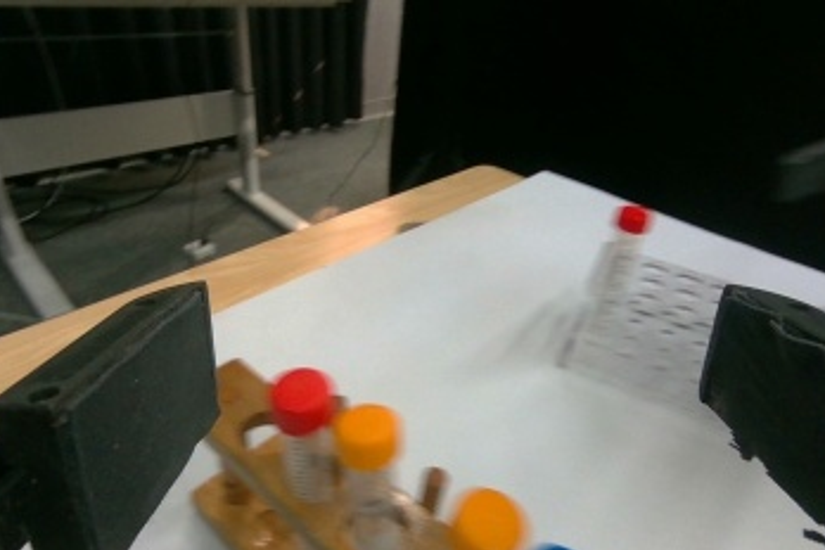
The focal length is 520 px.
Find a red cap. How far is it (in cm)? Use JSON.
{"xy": [304, 387], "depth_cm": 16.5}
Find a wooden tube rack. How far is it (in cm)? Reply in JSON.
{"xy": [264, 539], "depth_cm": 24.0}
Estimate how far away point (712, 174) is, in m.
1.081
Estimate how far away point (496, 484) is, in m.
0.294
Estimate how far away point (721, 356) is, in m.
0.085
